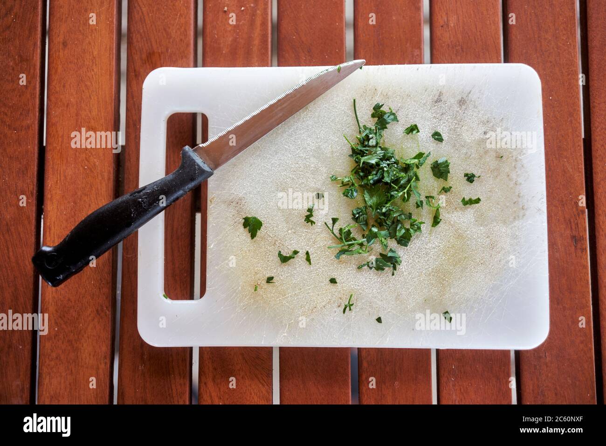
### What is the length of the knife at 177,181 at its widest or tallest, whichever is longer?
21.8 centimeters

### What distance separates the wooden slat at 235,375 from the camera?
33.0 centimeters

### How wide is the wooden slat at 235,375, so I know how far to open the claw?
4.7 centimeters

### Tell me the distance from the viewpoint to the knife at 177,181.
28.9 centimeters

